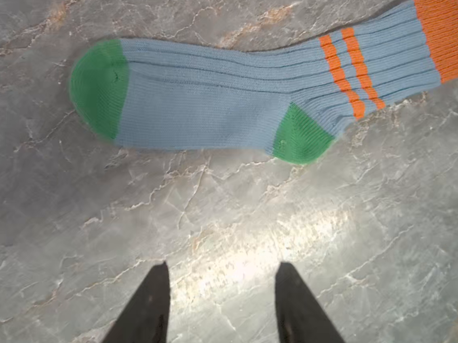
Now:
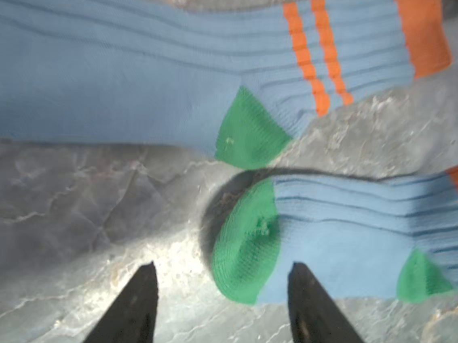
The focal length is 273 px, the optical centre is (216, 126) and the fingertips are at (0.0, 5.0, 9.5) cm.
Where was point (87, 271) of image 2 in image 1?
[177, 242]
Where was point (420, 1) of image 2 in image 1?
[443, 14]
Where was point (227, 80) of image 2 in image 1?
[280, 99]
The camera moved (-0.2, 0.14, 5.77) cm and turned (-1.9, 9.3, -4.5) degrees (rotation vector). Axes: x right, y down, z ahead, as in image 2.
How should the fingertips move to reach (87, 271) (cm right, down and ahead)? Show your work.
Same point in image 1: (177, 242)
Lens distortion: small
Without the rotation = (177, 242) rotated by (1.9, -9.3, 4.5) degrees = (122, 231)
Parallax in y = 231 - 271 = -40 px
Pixels from centre = 231 - 126 = 105 px
Depth = (focal length * move down - pixels from centre * move ahead) / parallax = (273 * 0.14 - 105 * 5.77) / (-40) = (38.22 - 605.85) / (-40) = -567.63 / (-40) = 14.2 cm
Right of the camera: about -6.7 cm
Down from the camera: about 7.1 cm
From the fingertips = (right, down, depth) - fingertips = (-6.7, 7.1, 14.2) - (0.0, 5.0, 9.5) = (-6.7, 2.1, 4.7) cm
Between the fingers? no
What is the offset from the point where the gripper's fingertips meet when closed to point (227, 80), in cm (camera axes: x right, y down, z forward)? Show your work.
Same point in image 1: (280, 99)
Lens distortion: small
Without the rotation = (280, 99) rotated by (1.9, -9.3, 4.5) degrees = (237, 94)
Parallax in y = 94 - 80 = 14 px
Pixels from centre = 94 - 126 = -32 px
Depth = (focal length * move down - pixels from centre * move ahead) / parallax = (273 * 0.14 - (-32) * 5.77) / 14 = (38.22 - (-184.64)) / 14 = 222.86 / 14 = 15.9 cm
Right of the camera: about 0.6 cm
Down from the camera: about -2.5 cm
From the fingertips = (right, down, depth) - fingertips = (0.6, -2.5, 15.9) - (0.0, 5.0, 9.5) = (0.6, -7.5, 6.4) cm
Between the fingers? no
